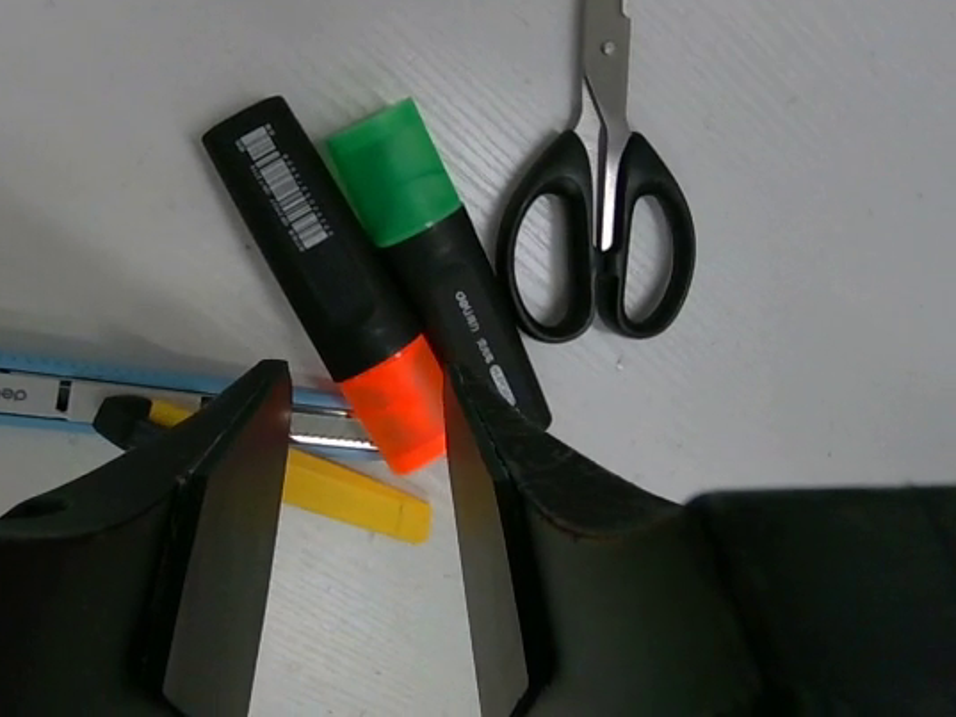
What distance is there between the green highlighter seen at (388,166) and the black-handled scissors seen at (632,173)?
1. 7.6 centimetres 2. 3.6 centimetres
1.

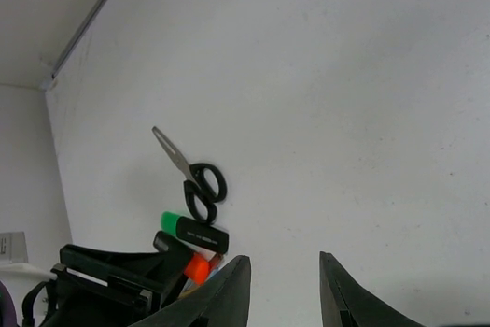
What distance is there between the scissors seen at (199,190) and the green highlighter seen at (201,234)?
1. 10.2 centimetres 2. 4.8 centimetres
2.

